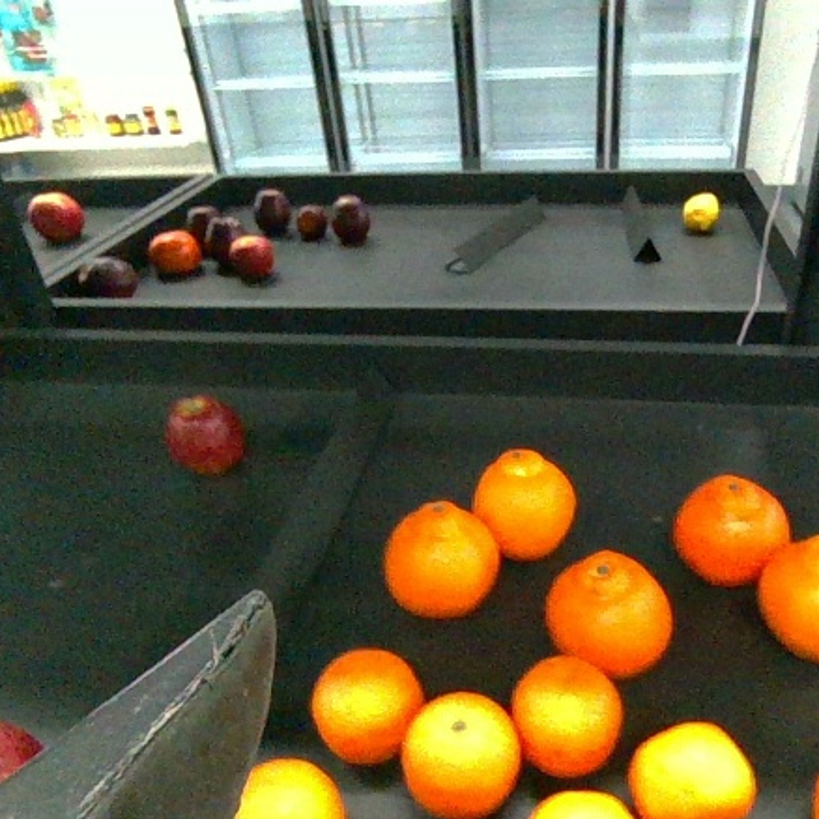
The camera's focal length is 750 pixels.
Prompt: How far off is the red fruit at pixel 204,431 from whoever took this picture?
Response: approx. 78.6 centimetres

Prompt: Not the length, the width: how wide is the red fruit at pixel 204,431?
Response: approx. 8.0 centimetres

